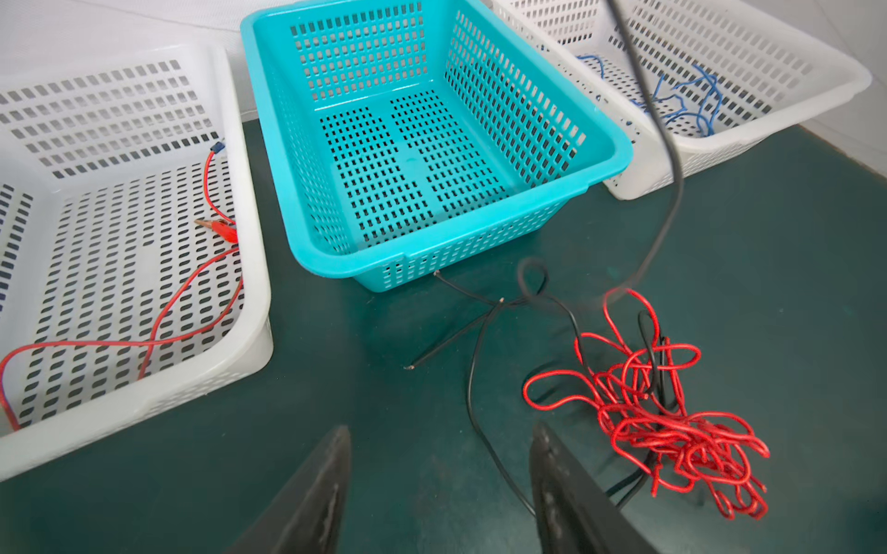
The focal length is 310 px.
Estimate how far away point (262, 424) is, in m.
0.235
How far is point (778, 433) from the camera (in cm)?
23.5
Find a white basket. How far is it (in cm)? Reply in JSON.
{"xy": [112, 128], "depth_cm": 32.9}
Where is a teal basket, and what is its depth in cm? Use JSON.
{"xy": [435, 141], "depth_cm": 39.4}
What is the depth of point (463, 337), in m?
0.271
